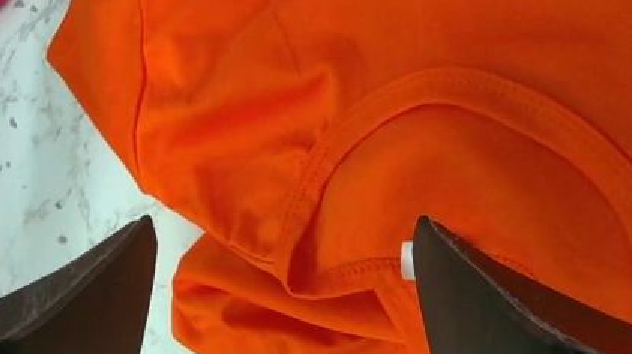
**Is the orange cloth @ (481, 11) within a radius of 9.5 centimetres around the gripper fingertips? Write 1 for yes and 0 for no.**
0

